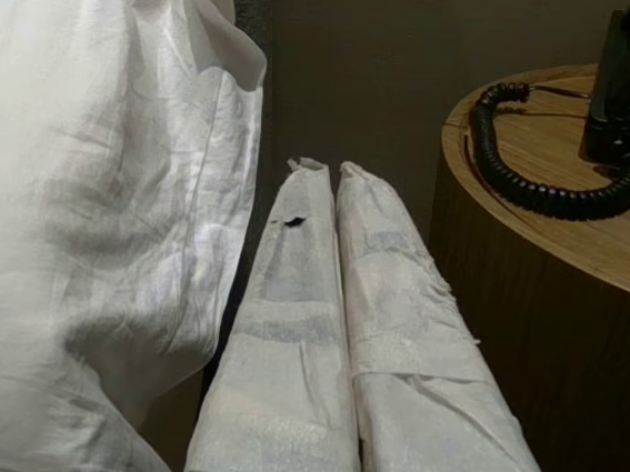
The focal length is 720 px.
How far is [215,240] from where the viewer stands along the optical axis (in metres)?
0.451

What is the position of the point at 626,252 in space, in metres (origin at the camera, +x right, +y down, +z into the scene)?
(0.178, 0.009, 0.425)

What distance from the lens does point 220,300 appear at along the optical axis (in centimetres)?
43.5

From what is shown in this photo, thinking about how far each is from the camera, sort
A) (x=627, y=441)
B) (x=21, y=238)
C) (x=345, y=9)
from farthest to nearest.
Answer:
(x=345, y=9), (x=627, y=441), (x=21, y=238)

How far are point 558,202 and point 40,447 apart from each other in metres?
0.321

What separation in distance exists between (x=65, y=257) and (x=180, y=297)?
8.5 cm

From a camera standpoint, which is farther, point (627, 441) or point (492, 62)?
point (492, 62)

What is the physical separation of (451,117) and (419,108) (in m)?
0.270

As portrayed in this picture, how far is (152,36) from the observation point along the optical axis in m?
0.466

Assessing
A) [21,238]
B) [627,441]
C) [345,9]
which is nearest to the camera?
[21,238]

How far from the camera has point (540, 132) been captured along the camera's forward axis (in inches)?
21.56

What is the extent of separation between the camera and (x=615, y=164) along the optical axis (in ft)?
1.671

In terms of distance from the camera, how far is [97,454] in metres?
0.303

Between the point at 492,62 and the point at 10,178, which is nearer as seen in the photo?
the point at 10,178

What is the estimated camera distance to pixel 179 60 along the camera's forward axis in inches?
18.36

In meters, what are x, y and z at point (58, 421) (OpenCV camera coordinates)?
(-0.105, 0.077, 0.293)

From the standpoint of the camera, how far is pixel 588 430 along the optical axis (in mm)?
433

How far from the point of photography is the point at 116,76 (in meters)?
0.399

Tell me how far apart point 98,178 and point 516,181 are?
0.835ft

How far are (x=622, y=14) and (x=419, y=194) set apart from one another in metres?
0.318

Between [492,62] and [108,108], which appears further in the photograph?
[492,62]

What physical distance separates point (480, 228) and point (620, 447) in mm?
147

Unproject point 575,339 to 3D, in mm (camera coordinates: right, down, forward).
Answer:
(145, 58, 414)
